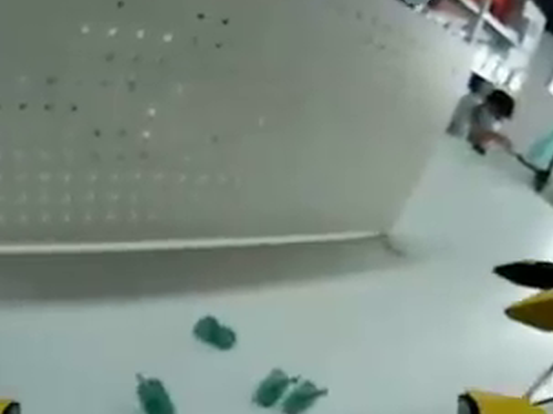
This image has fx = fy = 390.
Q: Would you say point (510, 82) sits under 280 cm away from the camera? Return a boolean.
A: False
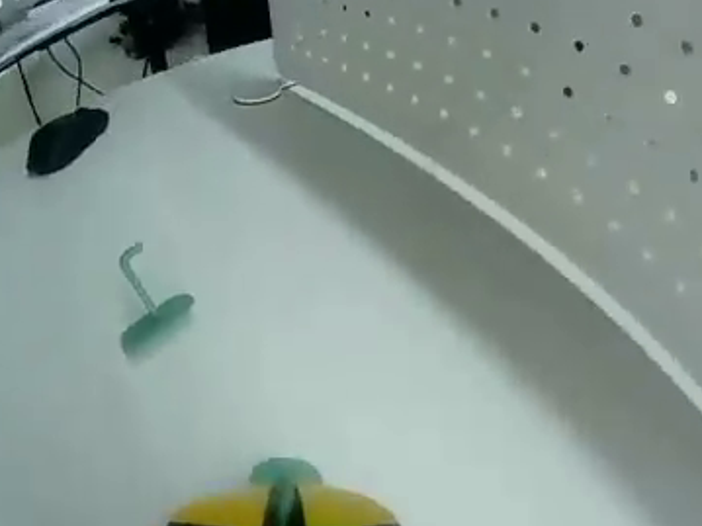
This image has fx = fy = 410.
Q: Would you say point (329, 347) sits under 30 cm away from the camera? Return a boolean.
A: True
